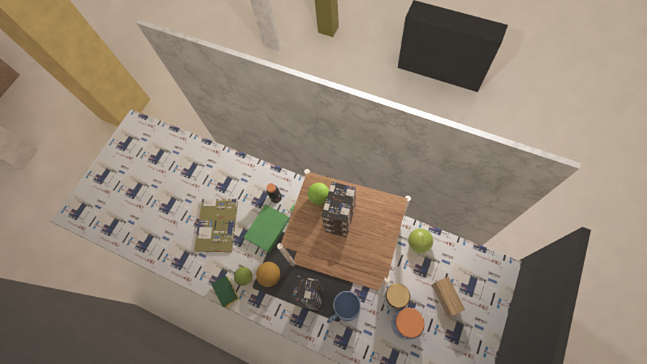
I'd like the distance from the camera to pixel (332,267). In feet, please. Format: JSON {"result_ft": 4.3}
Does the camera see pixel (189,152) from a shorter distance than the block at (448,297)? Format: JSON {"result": false}
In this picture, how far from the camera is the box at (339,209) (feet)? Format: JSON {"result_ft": 3.2}
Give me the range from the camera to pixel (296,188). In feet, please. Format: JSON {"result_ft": 4.8}
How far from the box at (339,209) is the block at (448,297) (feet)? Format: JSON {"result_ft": 1.6}
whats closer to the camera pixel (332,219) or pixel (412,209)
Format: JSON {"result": "pixel (332,219)"}
